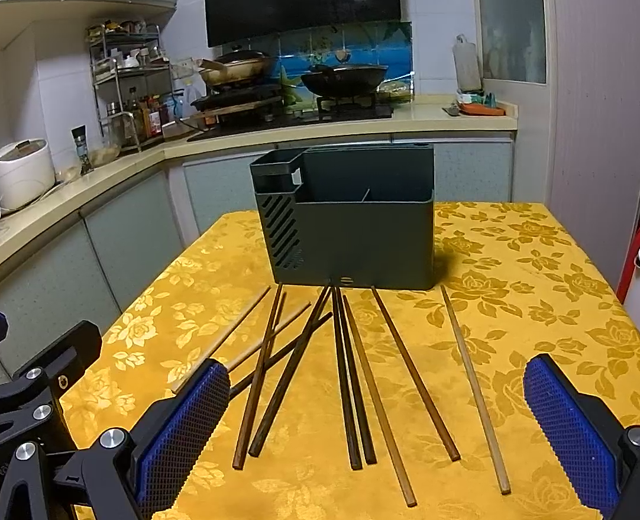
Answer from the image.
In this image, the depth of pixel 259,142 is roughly 112.2 centimeters.
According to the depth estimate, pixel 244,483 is 23.5 centimeters from the camera.
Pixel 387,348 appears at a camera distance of 34.8 centimeters.
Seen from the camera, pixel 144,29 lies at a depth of 131.0 centimeters.
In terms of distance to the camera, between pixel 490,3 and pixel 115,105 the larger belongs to pixel 115,105.
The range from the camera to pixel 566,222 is 78.3 centimeters.
